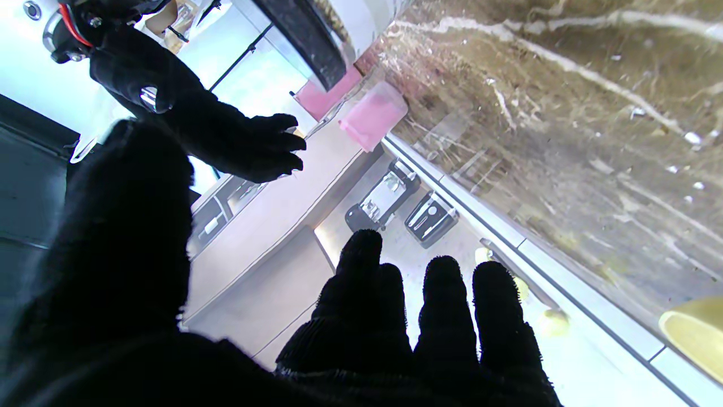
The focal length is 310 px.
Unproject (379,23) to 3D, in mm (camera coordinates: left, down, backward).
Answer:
(-7, -86, -143)

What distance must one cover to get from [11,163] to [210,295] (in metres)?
3.127

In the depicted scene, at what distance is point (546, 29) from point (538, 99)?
5.4 centimetres

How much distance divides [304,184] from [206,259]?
0.430 m

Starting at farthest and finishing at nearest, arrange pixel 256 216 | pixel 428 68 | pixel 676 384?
pixel 256 216
pixel 676 384
pixel 428 68

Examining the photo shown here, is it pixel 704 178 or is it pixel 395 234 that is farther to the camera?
pixel 395 234

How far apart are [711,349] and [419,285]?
49.2 cm

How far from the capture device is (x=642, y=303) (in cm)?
32.5

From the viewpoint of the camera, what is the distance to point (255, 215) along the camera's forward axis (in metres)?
1.018

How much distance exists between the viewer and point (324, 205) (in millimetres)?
912

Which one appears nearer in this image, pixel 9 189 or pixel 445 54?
pixel 445 54

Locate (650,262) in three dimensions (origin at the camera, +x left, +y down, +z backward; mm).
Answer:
(-230, 44, -246)

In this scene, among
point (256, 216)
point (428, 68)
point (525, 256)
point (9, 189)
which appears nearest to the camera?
point (428, 68)

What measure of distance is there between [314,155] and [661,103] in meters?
0.930

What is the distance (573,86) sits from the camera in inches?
6.34

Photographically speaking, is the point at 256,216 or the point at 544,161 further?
the point at 256,216

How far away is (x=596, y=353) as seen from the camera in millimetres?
463

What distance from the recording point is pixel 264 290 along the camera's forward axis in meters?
0.851

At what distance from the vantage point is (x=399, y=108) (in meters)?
0.427

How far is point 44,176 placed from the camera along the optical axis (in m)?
2.741

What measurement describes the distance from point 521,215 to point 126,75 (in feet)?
1.406

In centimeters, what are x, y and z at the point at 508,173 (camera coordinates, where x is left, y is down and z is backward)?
(-15.0, -3.6, -32.6)

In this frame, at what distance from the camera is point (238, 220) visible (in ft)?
3.446
